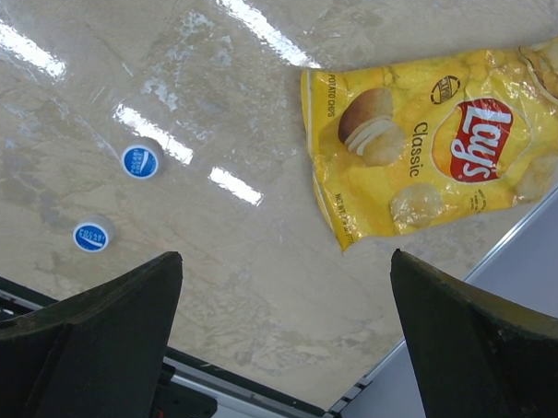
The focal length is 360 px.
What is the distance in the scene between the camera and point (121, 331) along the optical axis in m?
0.097

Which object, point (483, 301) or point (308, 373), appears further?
point (308, 373)

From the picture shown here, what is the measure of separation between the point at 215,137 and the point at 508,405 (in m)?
0.279

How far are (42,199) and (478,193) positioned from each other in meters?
0.392

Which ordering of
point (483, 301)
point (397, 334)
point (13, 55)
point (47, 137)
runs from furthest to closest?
point (397, 334)
point (47, 137)
point (13, 55)
point (483, 301)

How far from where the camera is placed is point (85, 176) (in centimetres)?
30.9

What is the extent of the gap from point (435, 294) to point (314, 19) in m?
0.251

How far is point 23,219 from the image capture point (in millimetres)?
317

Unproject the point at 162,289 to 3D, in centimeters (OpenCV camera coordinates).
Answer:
(-4.1, 2.8, 12.7)

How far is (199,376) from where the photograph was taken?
418mm

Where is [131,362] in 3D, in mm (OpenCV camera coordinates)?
(-42, 43, 103)

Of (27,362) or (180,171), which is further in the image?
(180,171)

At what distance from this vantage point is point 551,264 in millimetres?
382

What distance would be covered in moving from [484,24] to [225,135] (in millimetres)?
238

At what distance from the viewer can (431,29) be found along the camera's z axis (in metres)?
0.295

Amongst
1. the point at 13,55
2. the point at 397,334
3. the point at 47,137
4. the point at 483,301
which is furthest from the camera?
the point at 397,334

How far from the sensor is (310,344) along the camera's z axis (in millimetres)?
421

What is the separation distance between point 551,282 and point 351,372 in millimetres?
248

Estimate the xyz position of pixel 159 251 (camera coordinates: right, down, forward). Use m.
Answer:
(-0.114, 0.041, 0.346)

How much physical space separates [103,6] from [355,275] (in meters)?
0.326

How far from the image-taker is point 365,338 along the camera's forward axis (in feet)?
1.408

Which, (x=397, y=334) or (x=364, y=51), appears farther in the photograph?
(x=397, y=334)

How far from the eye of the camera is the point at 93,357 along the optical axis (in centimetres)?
8.4
